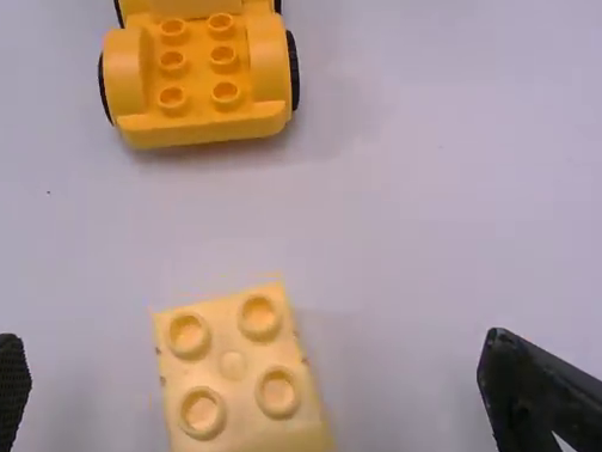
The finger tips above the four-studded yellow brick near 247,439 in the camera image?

Yes.

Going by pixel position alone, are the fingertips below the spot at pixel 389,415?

No.

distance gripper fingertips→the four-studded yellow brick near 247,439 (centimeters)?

Looks like 1.5 centimeters.

